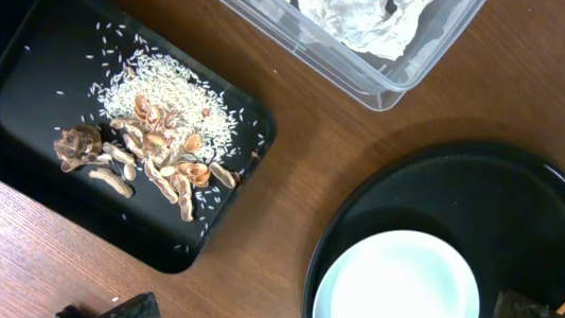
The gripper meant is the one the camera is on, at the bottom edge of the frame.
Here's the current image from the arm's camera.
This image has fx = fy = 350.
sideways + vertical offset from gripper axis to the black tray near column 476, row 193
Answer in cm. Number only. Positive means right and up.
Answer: (16.5, -10.4)
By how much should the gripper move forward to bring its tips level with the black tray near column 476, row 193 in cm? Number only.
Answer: 27.7
